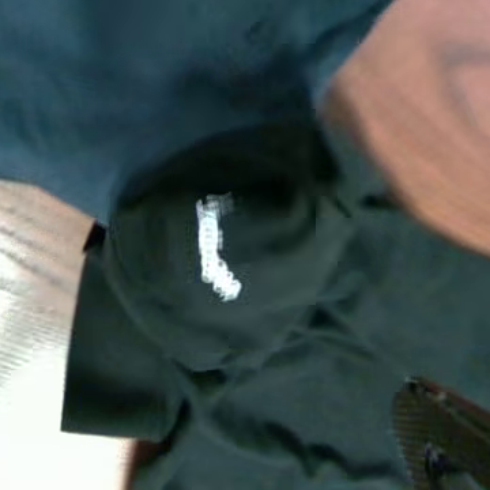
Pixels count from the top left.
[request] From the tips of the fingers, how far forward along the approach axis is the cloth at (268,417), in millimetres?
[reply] roughly 174 millimetres
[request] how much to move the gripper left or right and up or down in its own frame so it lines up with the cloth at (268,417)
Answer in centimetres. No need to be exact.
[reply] right: 6 centimetres; down: 19 centimetres
